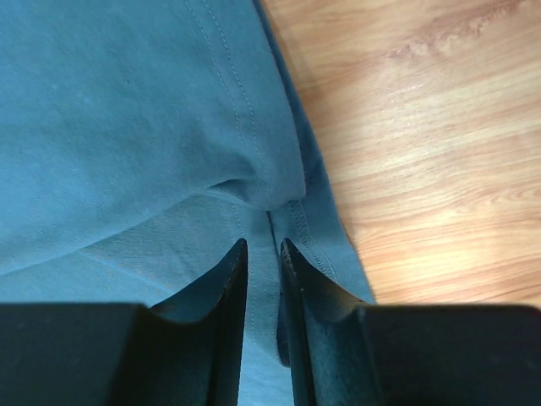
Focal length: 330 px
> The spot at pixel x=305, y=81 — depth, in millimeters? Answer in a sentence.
The spot at pixel x=305, y=81 sits 124 mm from the camera.
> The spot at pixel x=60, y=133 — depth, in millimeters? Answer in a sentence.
The spot at pixel x=60, y=133 sits 147 mm from the camera.
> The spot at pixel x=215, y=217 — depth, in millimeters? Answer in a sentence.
The spot at pixel x=215, y=217 sits 161 mm from the camera.
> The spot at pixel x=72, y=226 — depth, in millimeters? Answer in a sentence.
The spot at pixel x=72, y=226 sits 165 mm from the camera.
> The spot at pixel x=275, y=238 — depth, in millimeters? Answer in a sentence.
The spot at pixel x=275, y=238 sits 159 mm from the camera.
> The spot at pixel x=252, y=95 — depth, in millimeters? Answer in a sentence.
The spot at pixel x=252, y=95 sits 122 mm from the camera.
